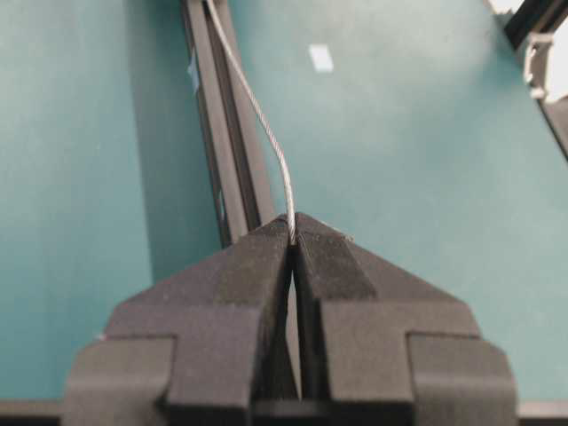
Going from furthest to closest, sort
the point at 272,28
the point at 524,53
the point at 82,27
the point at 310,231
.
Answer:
the point at 524,53
the point at 272,28
the point at 82,27
the point at 310,231

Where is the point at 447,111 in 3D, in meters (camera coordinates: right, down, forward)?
(0.099, -0.056, 0.323)

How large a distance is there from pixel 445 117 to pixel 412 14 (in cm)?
8.3

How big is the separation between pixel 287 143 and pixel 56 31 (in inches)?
5.22

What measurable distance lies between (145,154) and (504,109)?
0.21m

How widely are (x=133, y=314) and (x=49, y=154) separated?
0.19 meters

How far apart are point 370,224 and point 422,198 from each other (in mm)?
35

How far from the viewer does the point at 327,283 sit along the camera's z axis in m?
0.11

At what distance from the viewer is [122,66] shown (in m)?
0.29

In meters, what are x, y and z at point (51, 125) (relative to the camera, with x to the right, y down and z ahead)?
(-0.104, -0.039, 0.261)

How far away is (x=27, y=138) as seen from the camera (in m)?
0.26

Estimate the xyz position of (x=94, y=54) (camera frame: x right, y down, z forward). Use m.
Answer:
(-0.092, -0.079, 0.288)

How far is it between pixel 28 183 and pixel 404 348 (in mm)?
205

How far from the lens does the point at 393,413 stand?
0.276 feet

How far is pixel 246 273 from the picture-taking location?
4.32 inches

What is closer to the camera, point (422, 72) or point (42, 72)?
point (42, 72)

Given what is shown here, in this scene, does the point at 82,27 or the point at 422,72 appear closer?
the point at 82,27

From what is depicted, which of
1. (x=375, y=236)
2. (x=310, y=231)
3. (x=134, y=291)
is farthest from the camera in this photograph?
(x=375, y=236)

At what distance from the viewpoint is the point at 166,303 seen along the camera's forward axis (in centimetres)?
9.2

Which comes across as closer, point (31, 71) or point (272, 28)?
point (31, 71)

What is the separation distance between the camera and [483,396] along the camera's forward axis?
0.07m

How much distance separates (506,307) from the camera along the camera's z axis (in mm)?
266

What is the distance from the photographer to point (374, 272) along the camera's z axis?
0.11 m
